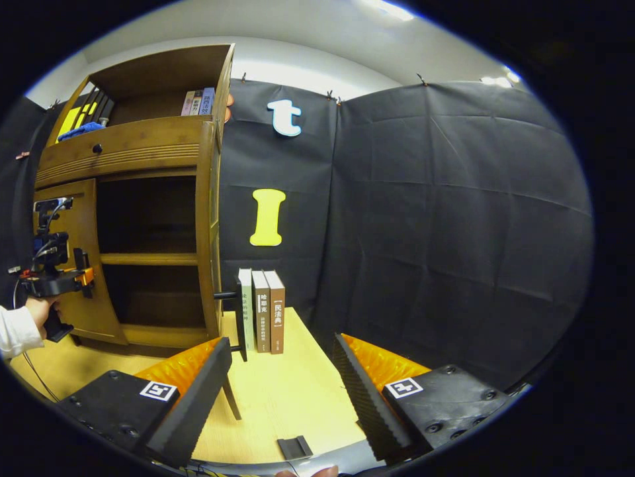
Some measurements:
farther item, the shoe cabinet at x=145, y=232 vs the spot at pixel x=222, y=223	The spot at pixel x=222, y=223
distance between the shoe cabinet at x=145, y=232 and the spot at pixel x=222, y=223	37.5 cm
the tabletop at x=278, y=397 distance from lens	38.6 cm
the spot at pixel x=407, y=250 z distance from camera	82.5 cm
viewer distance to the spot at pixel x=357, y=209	103.8 cm
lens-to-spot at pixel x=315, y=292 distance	123.6 cm
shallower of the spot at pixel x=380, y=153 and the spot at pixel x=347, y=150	The spot at pixel x=380, y=153
